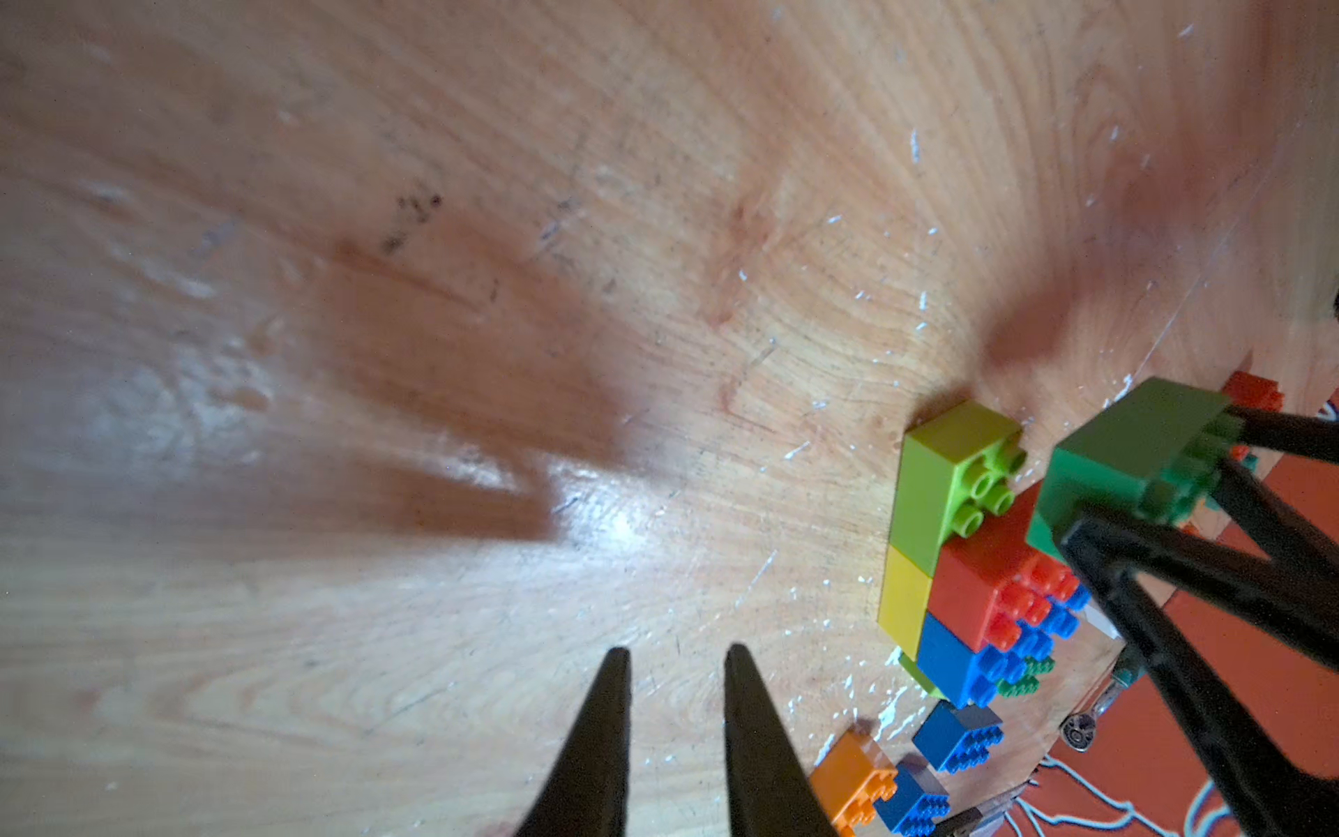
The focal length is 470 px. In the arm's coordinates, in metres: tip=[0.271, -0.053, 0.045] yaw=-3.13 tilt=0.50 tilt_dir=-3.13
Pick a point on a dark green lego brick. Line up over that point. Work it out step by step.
Dark green lego brick: at (1137, 448)
Where the gripper would land: (619, 567)
Error right in the image ~ 0.136 m
Error up in the image ~ 0.019 m
Image right, in the arm's axes = (cos(yaw), sin(yaw)) = (cos(-3.13), sin(-3.13)) = (-1.000, -0.012)
Image up, in the arm's axes = (-sin(yaw), cos(yaw)) = (0.012, -1.000)
Move = error right * image right + error up * image up = 0.136 * (-1.000, -0.012) + 0.019 * (0.012, -1.000) = (-0.136, -0.021) m
Goal = tip + move = (0.271, -0.053) + (-0.136, -0.021) = (0.135, -0.074) m
Length of the move = sqrt((-0.136)**2 + (-0.021)**2) = 0.138 m
Already lined up (within 0.02 m)? 0.138 >= 0.02, so no
